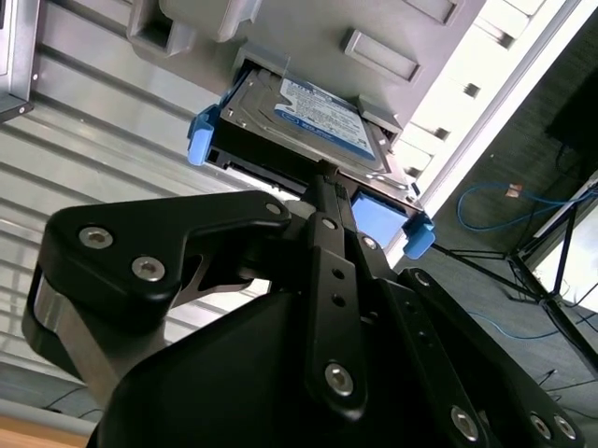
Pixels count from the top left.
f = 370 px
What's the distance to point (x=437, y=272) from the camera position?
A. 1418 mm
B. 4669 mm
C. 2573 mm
A
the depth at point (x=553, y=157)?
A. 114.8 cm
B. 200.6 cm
A
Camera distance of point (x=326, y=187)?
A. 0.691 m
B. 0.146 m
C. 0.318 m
B
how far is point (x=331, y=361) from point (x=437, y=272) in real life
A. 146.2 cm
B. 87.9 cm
A
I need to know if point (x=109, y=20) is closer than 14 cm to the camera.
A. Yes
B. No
B
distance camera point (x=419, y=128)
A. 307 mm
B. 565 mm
A
